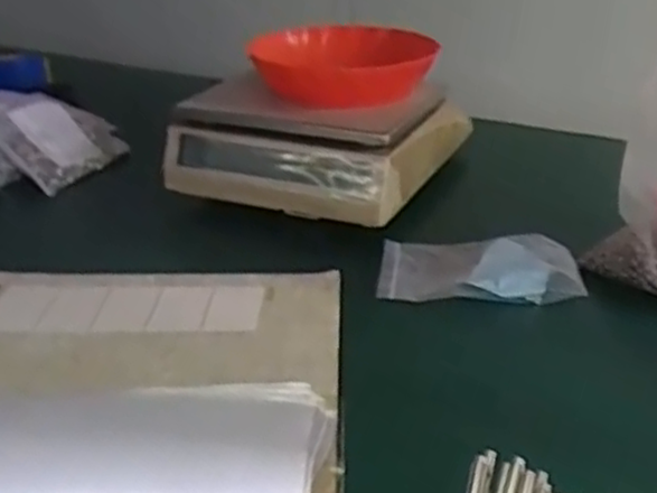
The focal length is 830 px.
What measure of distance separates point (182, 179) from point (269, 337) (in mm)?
283

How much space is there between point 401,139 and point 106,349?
1.134 feet

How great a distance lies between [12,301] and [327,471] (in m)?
0.325

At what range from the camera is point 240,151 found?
2.859 ft

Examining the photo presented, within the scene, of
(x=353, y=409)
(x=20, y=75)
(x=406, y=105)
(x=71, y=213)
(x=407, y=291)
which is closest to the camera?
(x=353, y=409)

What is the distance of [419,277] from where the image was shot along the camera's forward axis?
2.442 ft

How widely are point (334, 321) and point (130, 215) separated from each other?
445 millimetres

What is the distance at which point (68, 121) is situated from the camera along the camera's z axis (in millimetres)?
981

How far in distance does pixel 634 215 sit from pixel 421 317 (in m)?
0.226

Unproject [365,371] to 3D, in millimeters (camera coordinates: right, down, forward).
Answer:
(28, 94, 624)

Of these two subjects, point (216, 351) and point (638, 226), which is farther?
point (638, 226)

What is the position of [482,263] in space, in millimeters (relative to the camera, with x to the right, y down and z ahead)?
(143, 16, 758)

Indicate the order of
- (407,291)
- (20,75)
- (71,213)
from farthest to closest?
(20,75)
(71,213)
(407,291)

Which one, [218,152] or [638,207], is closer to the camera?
[638,207]

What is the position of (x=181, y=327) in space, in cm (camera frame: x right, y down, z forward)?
(-11.9, 6.6, 68.1)

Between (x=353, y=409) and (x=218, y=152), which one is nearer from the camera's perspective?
(x=353, y=409)

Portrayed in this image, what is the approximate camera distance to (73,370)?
0.608 m

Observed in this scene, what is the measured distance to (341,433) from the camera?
1.824 feet

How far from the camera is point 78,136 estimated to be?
0.984 m

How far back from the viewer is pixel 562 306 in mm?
714

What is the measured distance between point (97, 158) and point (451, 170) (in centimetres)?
42.3

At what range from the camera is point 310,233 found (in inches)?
34.19

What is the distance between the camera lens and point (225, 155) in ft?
2.870
